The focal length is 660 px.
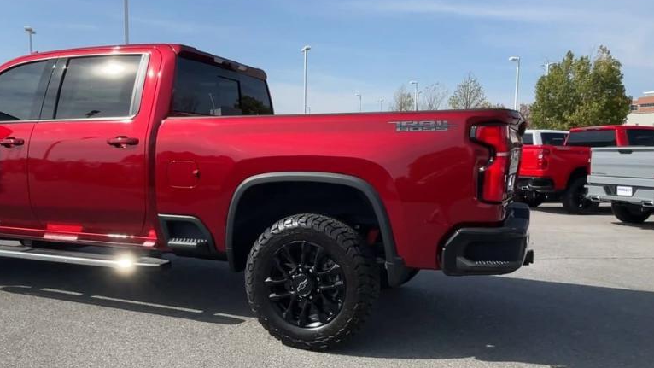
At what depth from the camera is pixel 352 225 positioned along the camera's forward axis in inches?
179

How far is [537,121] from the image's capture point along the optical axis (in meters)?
45.4

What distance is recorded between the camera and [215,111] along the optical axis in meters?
5.35

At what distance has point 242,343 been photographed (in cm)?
430

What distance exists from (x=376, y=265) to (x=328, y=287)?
332 mm

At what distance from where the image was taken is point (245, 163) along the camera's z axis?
4.28 m

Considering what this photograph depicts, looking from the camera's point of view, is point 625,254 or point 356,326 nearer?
point 356,326

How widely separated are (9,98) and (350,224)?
3.02m

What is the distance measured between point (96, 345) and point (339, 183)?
6.11 ft

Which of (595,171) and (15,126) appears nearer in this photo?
(15,126)

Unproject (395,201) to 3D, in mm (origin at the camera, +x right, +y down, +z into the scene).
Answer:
(404, 106, 3973)

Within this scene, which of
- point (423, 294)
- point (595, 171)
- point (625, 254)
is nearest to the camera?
point (423, 294)

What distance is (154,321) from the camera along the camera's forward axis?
473 cm

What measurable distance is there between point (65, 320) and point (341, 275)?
2.11m

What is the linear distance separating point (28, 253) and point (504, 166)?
3.52 metres

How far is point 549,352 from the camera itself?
169 inches

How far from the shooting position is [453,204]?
3.89 meters

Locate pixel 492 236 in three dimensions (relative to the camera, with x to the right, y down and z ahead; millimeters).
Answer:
(957, 313, 3905)

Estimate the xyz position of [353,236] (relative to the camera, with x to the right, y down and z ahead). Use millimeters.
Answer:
(159, 328, 4061)

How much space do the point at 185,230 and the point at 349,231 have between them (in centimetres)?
126

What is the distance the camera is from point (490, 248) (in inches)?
156

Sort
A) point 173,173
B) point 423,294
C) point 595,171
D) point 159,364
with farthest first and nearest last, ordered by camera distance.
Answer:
point 595,171
point 423,294
point 173,173
point 159,364

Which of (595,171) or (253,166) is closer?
(253,166)
